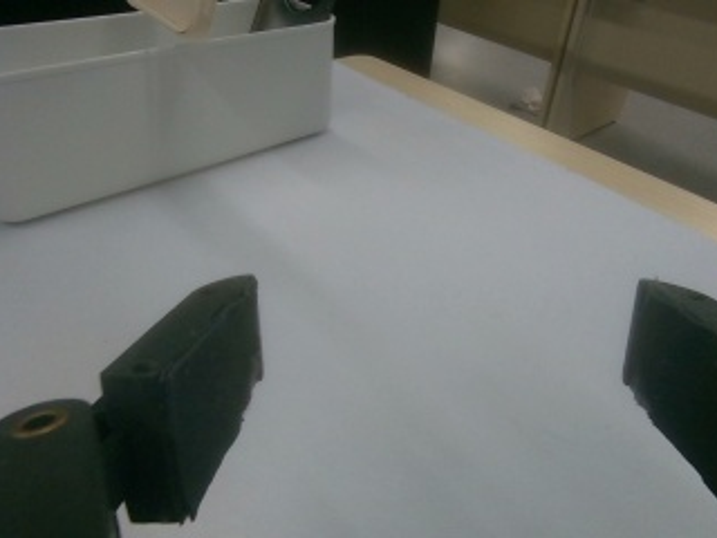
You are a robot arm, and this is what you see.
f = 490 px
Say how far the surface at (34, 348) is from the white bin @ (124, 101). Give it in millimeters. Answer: Roughly 164 millimeters.
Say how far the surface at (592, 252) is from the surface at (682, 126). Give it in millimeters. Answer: Roughly 2280 millimeters.
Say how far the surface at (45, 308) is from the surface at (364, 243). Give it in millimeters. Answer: Roughly 183 millimeters.
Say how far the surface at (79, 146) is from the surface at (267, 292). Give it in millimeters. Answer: Roughly 162 millimeters.
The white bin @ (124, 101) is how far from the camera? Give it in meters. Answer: Roughly 0.327 meters.
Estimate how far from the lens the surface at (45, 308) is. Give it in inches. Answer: Roughly 11.0 inches.
